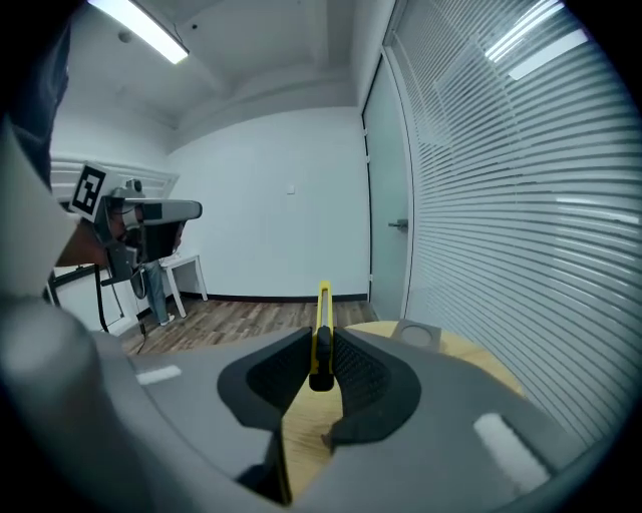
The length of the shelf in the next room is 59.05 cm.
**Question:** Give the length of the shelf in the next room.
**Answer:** 59.05 cm

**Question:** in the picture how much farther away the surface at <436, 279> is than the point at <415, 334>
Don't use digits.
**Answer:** Twenty-eight centimetres

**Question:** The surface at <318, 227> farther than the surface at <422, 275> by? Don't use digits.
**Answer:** One hundred four centimetres

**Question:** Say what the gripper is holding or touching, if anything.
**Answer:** It appears to be holding a narrow yellow and black object between its black jaws.

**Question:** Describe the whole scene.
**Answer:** A gripper with black jaws is over a round light-wood table in a white-walled room with a wood-look floor. On the right are a door and a glass partition with horizontal stripes, and on the left is another device with a black-and-white square marker. Part of a person and a white table or stool can be seen in the background on the left.

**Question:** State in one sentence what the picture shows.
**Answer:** The picture shows a wide-angle view from a gripper with a yellow and black object between its jaws, in a white room with a door and a striped glass partition.

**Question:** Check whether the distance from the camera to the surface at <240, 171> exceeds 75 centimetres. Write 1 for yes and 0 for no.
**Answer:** 1

